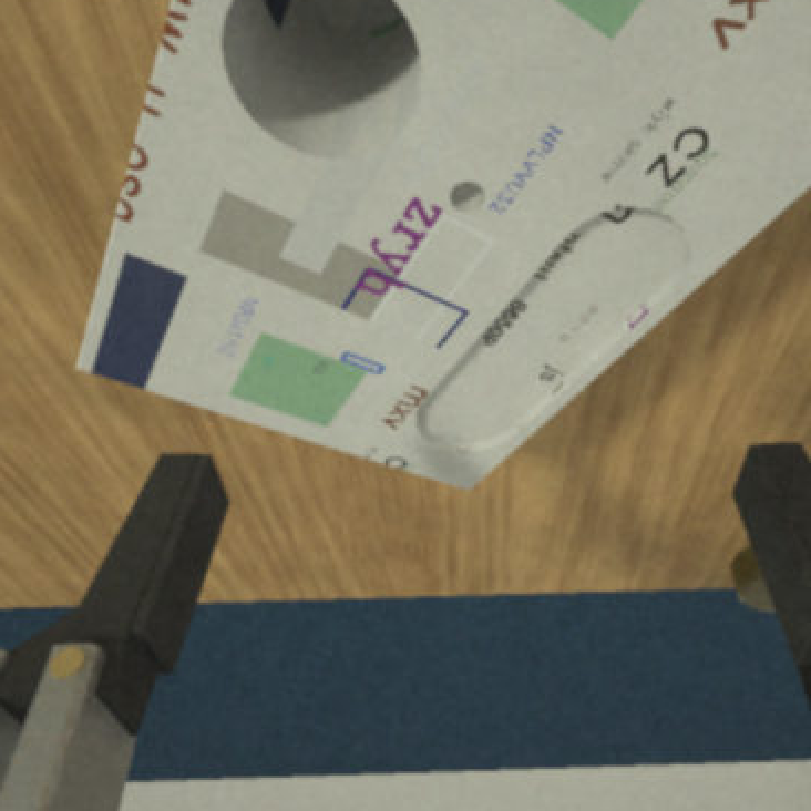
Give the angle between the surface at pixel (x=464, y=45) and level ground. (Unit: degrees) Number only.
0
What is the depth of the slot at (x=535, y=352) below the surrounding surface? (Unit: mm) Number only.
4
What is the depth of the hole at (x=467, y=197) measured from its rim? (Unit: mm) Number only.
5
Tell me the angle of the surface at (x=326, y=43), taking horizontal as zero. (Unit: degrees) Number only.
90
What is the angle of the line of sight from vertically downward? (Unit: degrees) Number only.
51
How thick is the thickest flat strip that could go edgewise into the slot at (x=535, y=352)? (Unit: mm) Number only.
34
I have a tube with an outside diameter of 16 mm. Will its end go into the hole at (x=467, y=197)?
no
